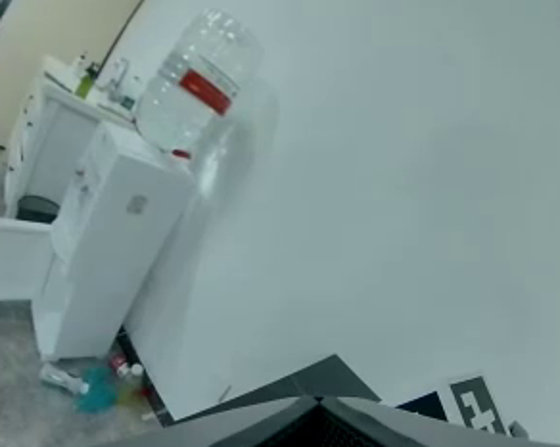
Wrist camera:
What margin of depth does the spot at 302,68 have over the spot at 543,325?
19.0 in.
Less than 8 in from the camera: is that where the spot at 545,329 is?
No.
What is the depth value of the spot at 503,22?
22.8 in.
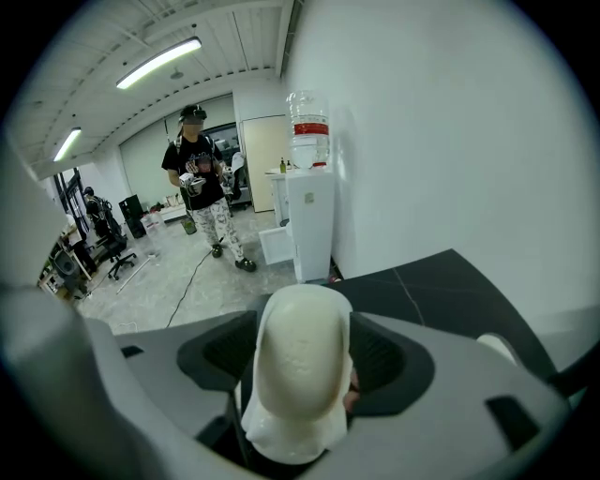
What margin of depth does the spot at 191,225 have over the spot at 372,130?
65.7 in.
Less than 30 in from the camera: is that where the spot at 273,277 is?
No.
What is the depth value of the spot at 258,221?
89.8 in.
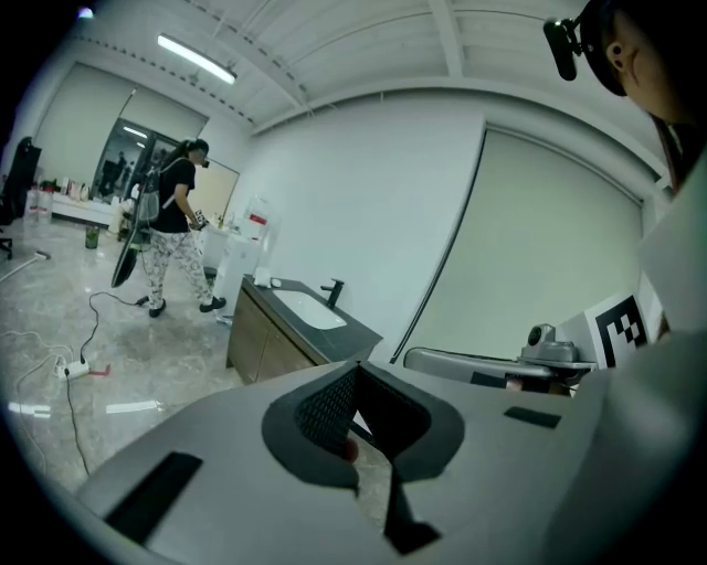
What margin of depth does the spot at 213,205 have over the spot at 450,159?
56.7 in.
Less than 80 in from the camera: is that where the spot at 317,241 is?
Yes.
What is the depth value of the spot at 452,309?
37.5 in.
